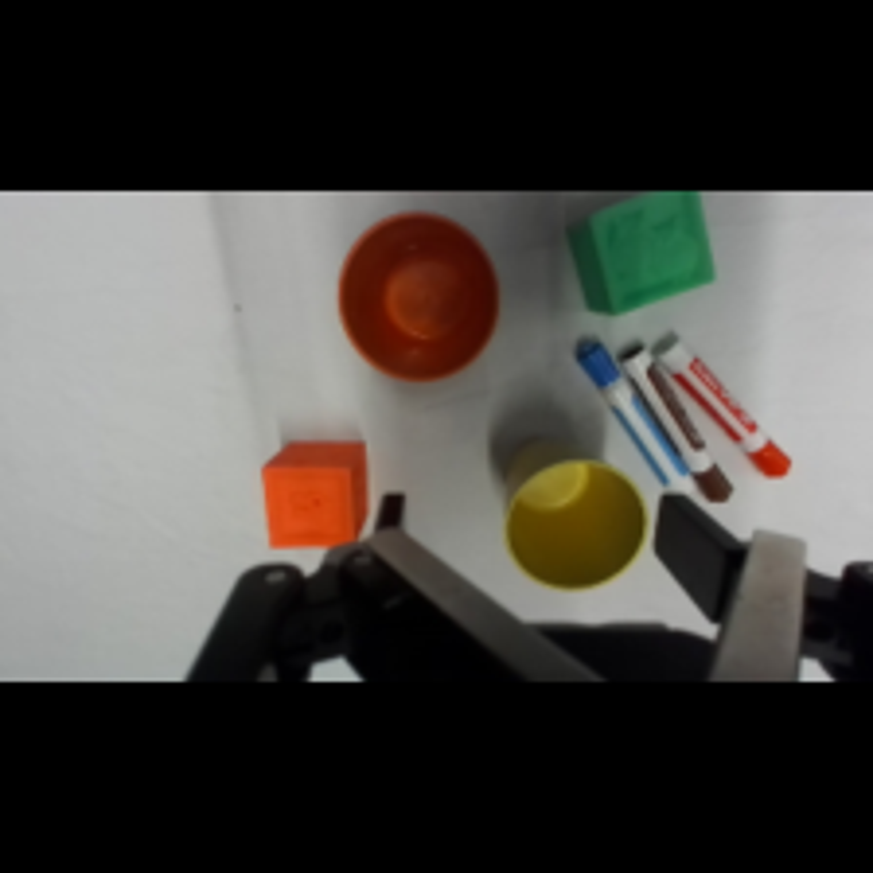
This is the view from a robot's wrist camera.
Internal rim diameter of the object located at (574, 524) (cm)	7.4
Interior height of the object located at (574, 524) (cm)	7.4
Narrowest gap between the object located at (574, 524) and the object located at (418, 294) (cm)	6.9
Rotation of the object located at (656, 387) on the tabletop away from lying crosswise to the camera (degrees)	54
